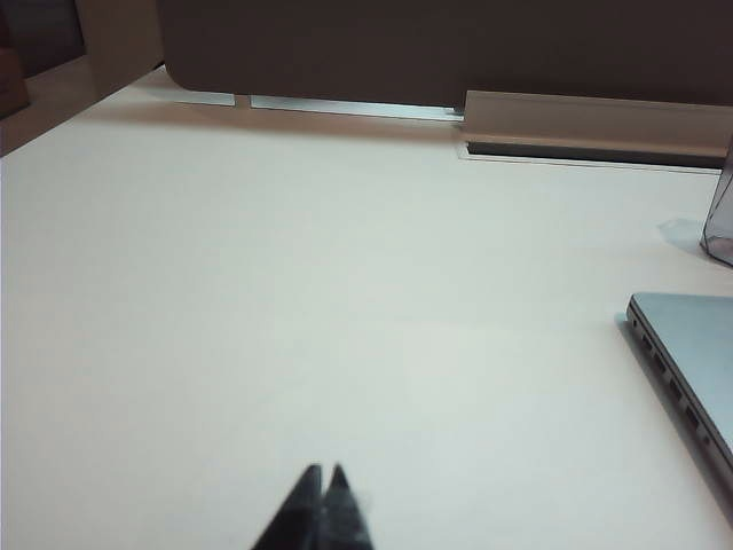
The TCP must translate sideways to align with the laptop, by 20.1 cm right.
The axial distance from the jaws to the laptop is 20.9 cm.
